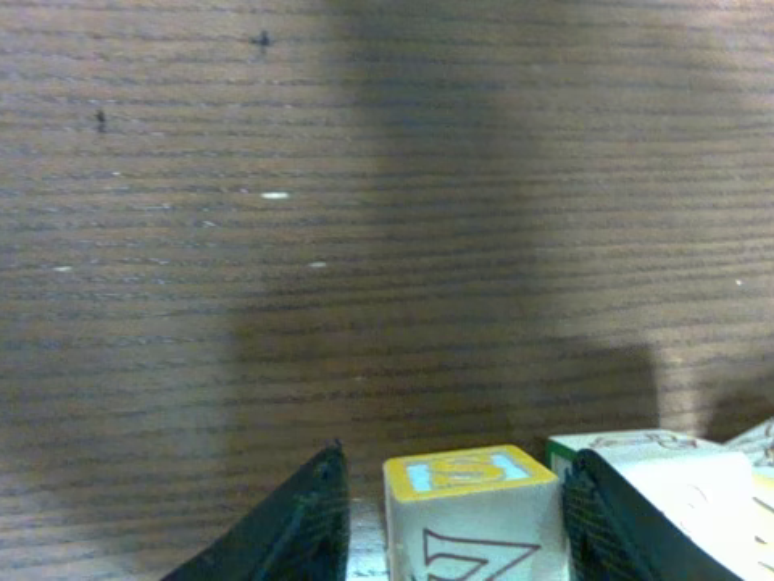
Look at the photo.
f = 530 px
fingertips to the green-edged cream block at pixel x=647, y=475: 3 centimetres right, 0 centimetres up, 0 centimetres back
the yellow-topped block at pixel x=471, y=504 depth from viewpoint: 8 centimetres
